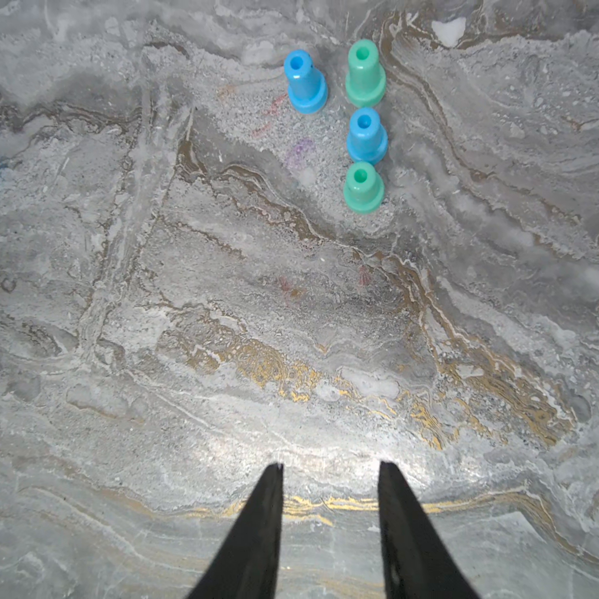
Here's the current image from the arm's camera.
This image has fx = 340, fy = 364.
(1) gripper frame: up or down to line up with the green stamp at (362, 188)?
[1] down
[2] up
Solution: 2
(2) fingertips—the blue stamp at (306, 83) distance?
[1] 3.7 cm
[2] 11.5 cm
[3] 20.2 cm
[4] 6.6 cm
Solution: 3
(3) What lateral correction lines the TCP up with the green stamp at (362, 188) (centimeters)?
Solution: Right 1.4 cm.
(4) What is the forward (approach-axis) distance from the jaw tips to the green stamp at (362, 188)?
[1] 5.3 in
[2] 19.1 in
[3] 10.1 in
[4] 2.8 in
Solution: 1
